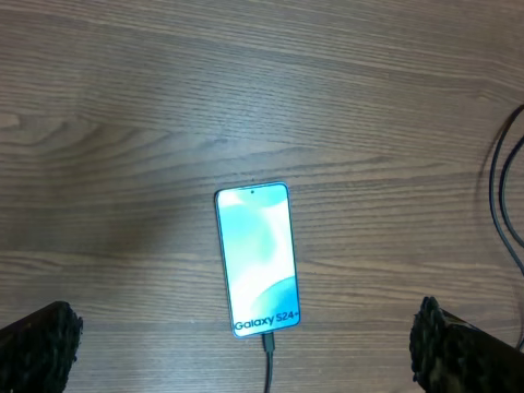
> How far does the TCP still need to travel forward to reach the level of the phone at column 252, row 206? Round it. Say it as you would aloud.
twenty-five centimetres
